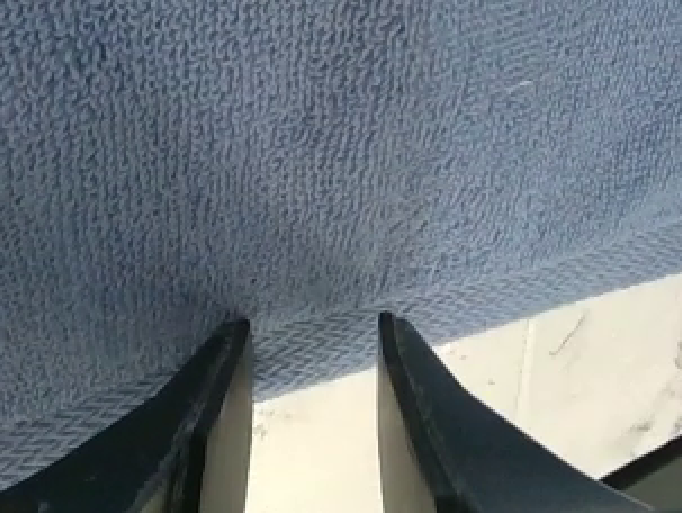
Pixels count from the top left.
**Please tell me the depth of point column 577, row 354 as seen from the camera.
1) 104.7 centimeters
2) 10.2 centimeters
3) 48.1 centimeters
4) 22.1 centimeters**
4

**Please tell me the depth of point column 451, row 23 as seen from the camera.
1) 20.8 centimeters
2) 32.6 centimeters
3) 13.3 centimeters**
3

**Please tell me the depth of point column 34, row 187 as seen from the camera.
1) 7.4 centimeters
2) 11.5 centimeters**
2

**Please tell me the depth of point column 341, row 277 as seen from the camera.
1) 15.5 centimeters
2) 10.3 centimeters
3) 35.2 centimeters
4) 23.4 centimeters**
1

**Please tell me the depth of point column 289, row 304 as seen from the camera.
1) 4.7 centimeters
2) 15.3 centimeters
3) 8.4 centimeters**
2

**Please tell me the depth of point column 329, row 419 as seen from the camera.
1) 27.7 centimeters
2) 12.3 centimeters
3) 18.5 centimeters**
3

